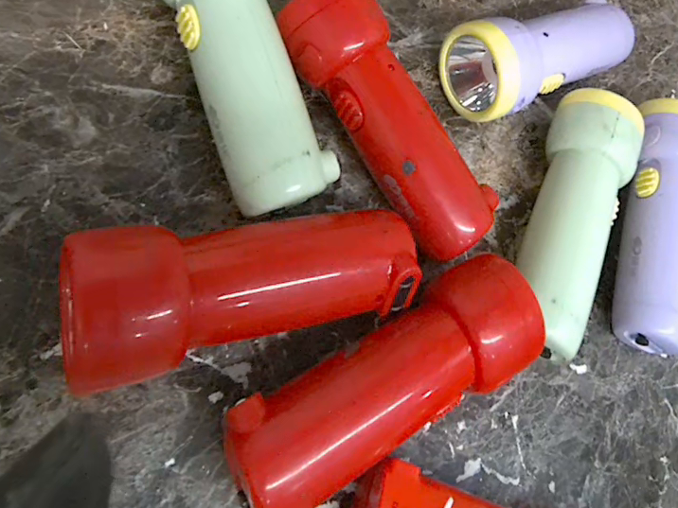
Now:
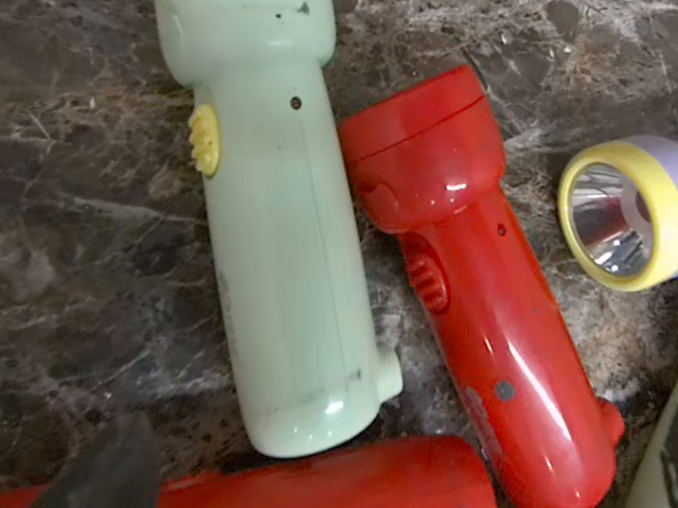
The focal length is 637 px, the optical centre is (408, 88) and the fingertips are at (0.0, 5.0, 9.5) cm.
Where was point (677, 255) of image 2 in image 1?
[515, 84]
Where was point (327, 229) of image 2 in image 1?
[274, 71]
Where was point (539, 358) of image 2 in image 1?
[429, 147]
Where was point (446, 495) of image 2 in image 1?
[375, 226]
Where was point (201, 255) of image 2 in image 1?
[192, 117]
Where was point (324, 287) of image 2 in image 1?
[277, 104]
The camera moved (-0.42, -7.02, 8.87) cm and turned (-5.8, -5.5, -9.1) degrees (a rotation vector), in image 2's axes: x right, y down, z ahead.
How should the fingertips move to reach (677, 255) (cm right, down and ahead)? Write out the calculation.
Match in image 1: (515, 84)
Lens distortion: small
With the camera's turn undone = (515, 84) rotated by (5.8, 5.5, 9.1) degrees = (584, 41)
Disparity in y = 41 - 255 = -214 px
Pixels from centre = 41 - 88 = -47 px
Depth = (focal length × move down - pixels from centre × move ahead) / disparity = (637 × (-7.02) - (-47) × 8.87) / (-214) = (-4471.74 - (-416.89)) / (-214) = -4054.85 / (-214) = 18.9 cm
Right of the camera ≈ 8.0 cm
Down from the camera ≈ 4.7 cm
Offset = (right, down, depth) - fingertips = (8.0, 4.7, 18.9) - (0.0, 5.0, 9.5) = (8.0, -0.3, 9.4) cm
Between the fingers? no
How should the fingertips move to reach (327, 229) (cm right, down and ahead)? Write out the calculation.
Match in image 1: (274, 71)
Lens distortion: small
With the camera's turn undone = (274, 71) rotated by (5.8, 5.5, 9.1) degrees = (345, -9)
Disparity in y = -9 - 229 = -238 px
Pixels from centre = -9 - 88 = -97 px
Depth = (focal length × move down - pixels from centre × move ahead) / disparity = (637 × (-7.02) - (-97) × 8.87) / (-238) = (-4471.74 - (-860.39)) / (-238) = -3611.35 / (-238) = 15.2 cm
Right of the camera ≈ -1.9 cm
Down from the camera ≈ 3.1 cm
Offset = (right, down, depth) - fingertips = (-1.9, 3.1, 15.2) - (0.0, 5.0, 9.5) = (-1.9, -1.9, 5.7) cm
Between the fingers? no
